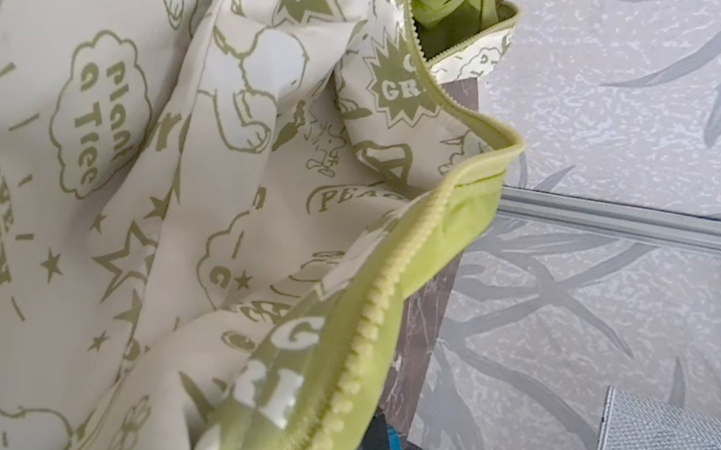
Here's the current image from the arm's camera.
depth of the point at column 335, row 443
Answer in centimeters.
Maybe 11.3 cm.

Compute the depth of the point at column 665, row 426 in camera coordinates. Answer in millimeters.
About 850 mm.

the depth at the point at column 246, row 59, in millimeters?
Estimated at 177 mm.

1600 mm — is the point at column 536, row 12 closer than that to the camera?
Yes.

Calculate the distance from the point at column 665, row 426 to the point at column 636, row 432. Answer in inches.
They're about 1.3 in apart.

